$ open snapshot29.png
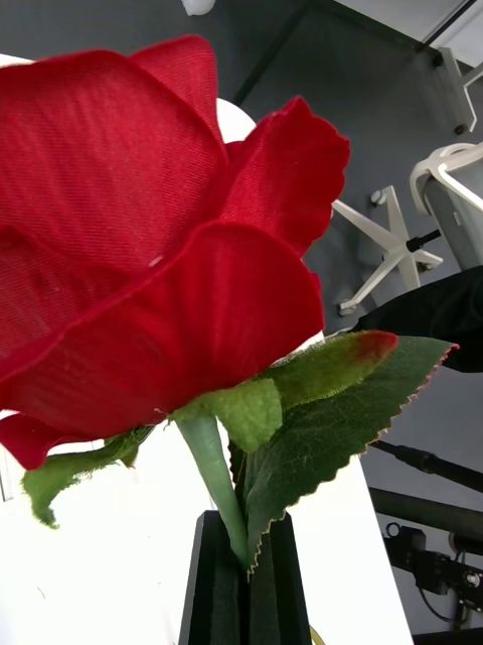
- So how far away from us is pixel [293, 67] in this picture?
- 1.71 m
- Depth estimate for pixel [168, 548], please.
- 0.27 m
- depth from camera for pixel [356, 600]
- 0.35 m
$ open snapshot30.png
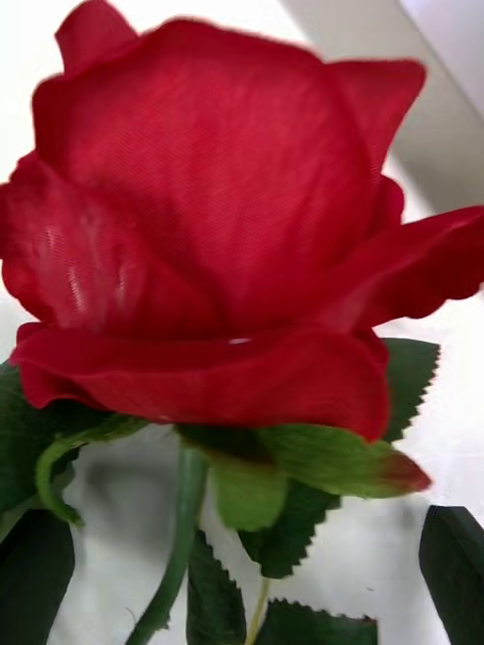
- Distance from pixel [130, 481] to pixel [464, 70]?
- 0.14 m
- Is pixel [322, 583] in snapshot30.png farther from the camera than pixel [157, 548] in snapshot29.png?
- no
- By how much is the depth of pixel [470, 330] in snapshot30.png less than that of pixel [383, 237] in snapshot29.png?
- 1.41 m
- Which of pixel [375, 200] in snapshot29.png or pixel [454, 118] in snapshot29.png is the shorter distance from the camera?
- pixel [375, 200] in snapshot29.png
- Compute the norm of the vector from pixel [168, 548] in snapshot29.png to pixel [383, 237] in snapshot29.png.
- 1.48 m
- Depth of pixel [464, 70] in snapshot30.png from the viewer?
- 0.10 m
